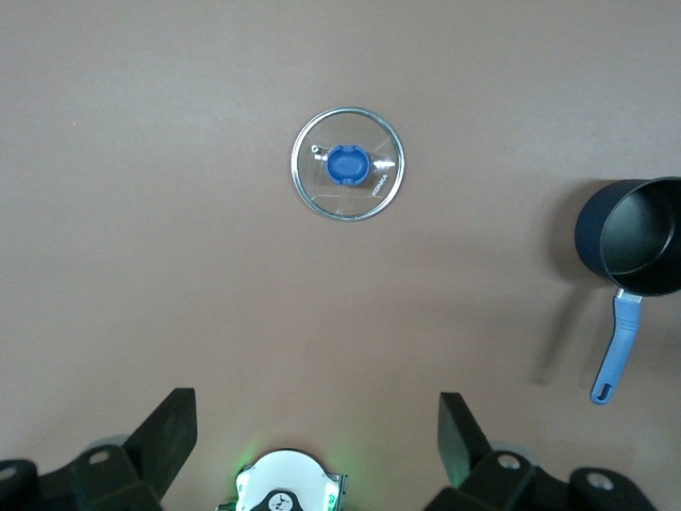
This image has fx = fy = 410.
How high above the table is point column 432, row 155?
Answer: 0 mm
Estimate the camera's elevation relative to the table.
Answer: 655 mm
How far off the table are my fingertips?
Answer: 508 mm
